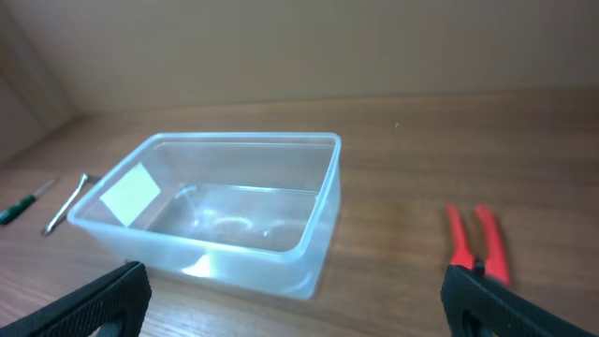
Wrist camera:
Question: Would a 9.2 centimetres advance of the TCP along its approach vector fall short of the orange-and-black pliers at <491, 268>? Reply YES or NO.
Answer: YES.

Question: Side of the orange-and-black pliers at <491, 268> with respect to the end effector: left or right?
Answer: right

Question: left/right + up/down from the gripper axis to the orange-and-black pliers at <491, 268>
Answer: Right: 18.9 centimetres, then down: 13.9 centimetres.

